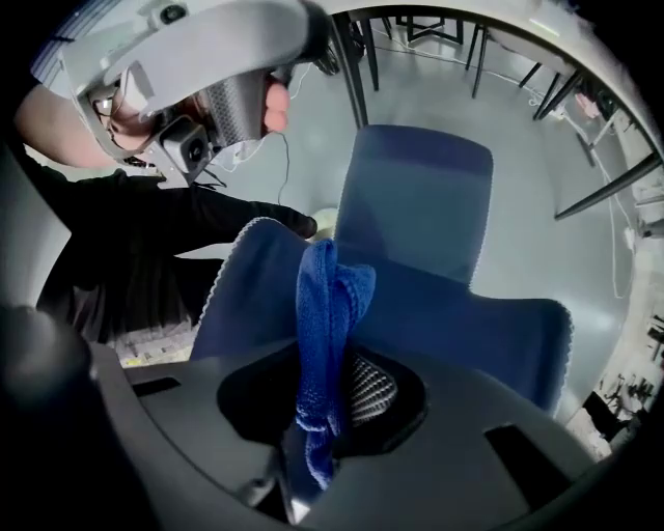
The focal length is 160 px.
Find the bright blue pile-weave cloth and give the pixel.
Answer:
[327, 297]

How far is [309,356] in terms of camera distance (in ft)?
0.303

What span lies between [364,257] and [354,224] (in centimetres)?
9.5

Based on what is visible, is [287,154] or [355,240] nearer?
[355,240]

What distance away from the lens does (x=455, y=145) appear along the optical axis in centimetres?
27.9

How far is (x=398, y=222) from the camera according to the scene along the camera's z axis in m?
0.364

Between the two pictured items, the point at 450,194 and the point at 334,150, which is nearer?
the point at 450,194

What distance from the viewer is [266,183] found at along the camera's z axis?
1039 millimetres

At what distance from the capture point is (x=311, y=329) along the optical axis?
9.5 cm

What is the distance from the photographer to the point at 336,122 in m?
0.783

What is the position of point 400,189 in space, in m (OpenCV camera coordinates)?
(0.178, -0.180, 0.352)

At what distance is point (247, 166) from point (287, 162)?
43.5 cm

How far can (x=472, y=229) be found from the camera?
0.298 meters

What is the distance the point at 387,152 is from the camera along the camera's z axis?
350 millimetres

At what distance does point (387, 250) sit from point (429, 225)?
12.0 centimetres

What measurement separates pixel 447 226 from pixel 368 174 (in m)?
0.239

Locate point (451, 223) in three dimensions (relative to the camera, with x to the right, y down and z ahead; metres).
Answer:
(0.293, -0.091, 0.316)

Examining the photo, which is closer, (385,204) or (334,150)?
(385,204)
